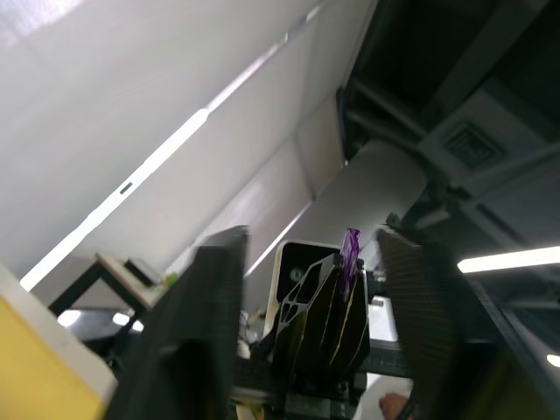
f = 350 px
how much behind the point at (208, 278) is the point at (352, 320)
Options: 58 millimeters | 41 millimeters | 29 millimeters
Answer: 29 millimeters
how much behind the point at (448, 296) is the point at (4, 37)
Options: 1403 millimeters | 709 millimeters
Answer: 709 millimeters
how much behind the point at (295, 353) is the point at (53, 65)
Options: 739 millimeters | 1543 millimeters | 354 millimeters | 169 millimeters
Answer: 739 millimeters
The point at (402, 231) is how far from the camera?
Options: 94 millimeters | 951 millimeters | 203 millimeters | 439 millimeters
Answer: 94 millimeters
